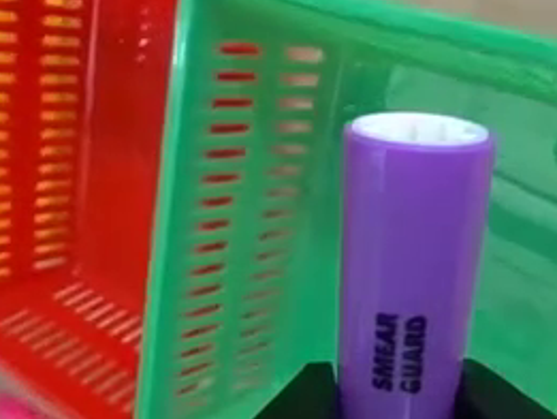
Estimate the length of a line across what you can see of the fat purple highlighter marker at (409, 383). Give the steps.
True size ≈ 1.5 cm
Edges: (339, 381), (458, 385)
Size in the image = √((458 - 339)² + (385 - 381)²) = 119 px
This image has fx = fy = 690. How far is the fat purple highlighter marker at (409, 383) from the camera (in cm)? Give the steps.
Depth = focal length × true size / size in the image = 690 × 1.5 / 119 = 8.7 cm
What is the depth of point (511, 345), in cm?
19.6
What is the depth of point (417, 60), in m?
0.187
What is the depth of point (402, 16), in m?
0.135
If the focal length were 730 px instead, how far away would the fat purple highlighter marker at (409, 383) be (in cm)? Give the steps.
Depth = focal length × true size / size in the image = 730 × 1.5 / 119 = 9.2 cm
